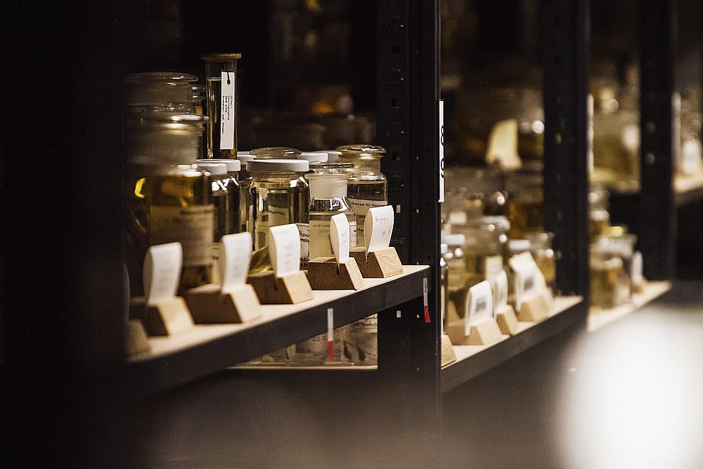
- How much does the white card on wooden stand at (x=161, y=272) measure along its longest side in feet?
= 0.2
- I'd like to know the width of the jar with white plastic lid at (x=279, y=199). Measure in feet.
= 0.2
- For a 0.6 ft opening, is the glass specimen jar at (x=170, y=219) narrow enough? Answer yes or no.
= yes
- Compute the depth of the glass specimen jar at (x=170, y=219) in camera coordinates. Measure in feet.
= 5.5
